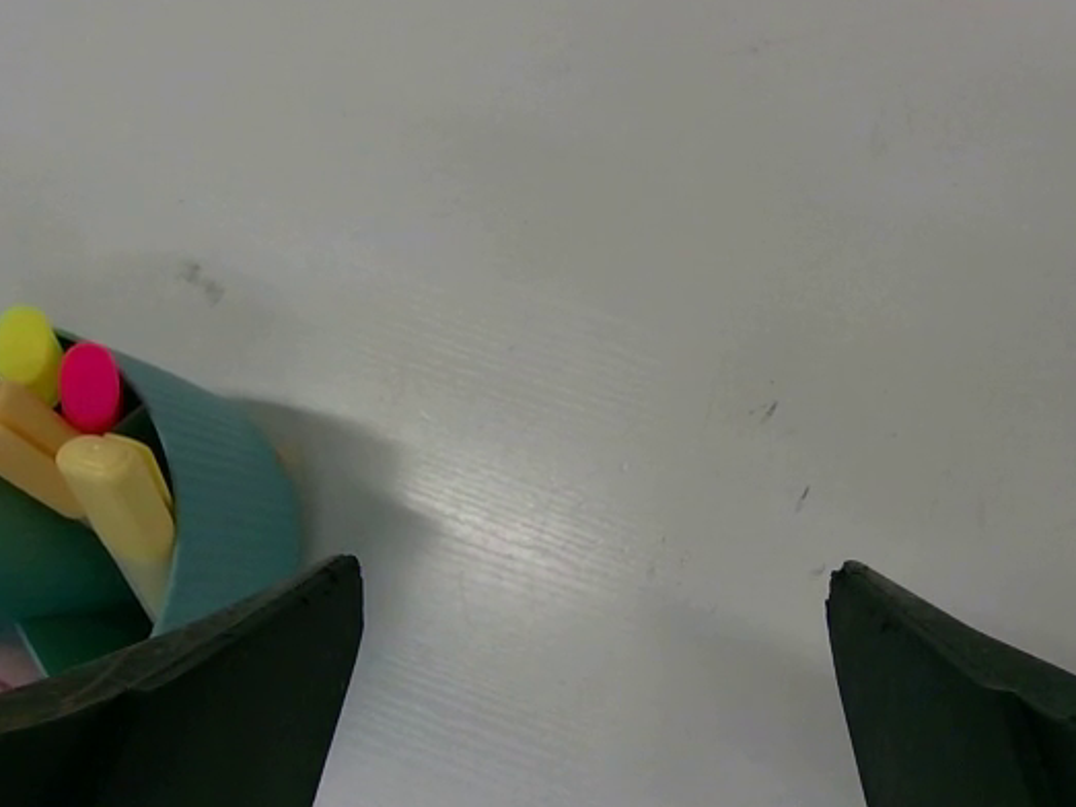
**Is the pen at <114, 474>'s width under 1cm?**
No

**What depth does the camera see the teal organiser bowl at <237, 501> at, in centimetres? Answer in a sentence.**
Looking through the camera, the teal organiser bowl at <237, 501> is about 28.4cm away.

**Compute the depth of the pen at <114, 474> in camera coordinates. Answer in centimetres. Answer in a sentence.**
The pen at <114, 474> lies at roughly 22.4cm from the camera.

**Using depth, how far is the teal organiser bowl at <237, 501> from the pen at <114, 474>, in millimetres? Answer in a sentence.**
distance from the teal organiser bowl at <237, 501> to the pen at <114, 474> is roughly 61mm

